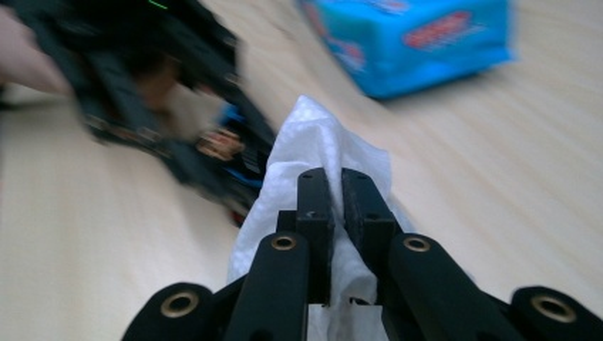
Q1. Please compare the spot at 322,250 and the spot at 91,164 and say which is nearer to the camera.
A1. The spot at 322,250, I think.

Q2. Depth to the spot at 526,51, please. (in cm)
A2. It's 27.6 cm away.

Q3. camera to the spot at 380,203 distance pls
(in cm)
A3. The camera is 8.1 cm from the spot at 380,203.

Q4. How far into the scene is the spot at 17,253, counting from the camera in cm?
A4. The spot at 17,253 sits about 18.5 cm away.

